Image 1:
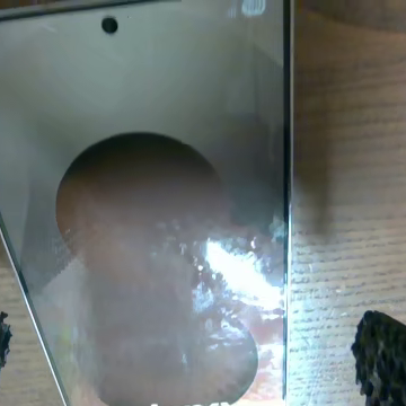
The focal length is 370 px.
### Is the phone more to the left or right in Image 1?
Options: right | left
left

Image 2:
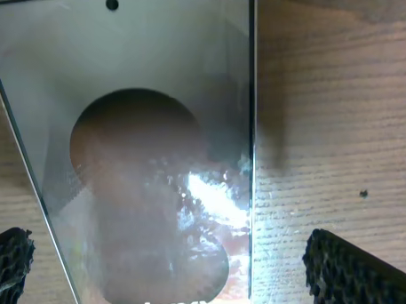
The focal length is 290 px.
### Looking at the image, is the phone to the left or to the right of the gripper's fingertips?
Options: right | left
left

